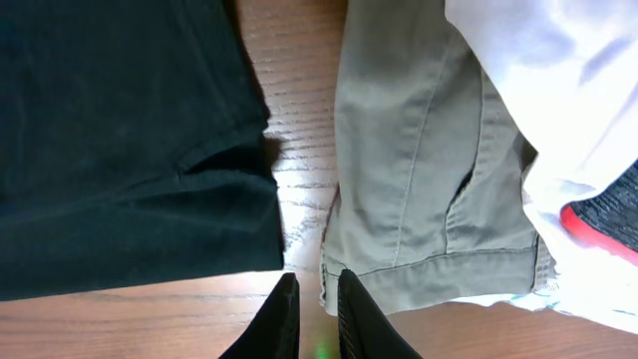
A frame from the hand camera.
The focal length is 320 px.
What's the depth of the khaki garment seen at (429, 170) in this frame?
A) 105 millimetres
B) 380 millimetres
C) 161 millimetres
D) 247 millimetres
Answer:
C
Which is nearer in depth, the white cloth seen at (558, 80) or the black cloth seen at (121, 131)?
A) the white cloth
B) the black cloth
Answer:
A
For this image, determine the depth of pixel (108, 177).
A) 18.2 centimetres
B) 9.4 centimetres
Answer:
A
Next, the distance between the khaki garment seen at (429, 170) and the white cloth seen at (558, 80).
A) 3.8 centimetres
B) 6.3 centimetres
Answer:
B
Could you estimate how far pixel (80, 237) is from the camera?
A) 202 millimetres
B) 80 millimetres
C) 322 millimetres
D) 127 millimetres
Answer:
A
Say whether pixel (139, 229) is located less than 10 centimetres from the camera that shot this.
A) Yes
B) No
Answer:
B
